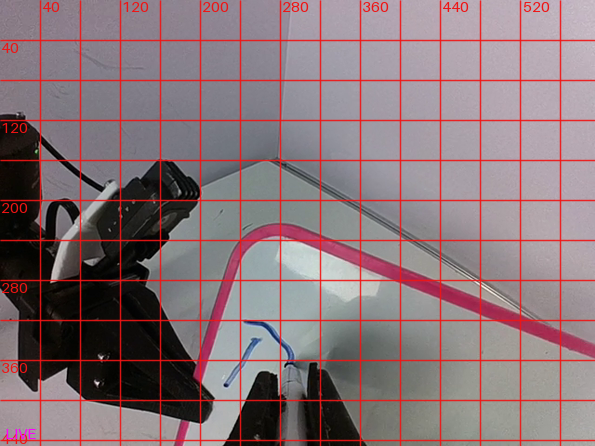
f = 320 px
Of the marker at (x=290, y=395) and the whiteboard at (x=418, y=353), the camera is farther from the whiteboard.
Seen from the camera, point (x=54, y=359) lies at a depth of 127 mm.
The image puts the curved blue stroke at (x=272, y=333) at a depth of 139 mm.
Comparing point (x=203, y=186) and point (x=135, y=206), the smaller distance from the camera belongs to point (x=135, y=206).
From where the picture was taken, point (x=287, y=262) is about 138 mm away.
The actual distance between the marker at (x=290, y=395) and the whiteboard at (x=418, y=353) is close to 66 mm.
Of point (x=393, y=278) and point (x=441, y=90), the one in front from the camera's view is point (x=393, y=278).
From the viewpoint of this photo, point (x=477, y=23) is 342 mm away.
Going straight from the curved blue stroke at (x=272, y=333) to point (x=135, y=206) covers 85 mm.
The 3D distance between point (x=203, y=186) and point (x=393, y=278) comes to 551 mm.
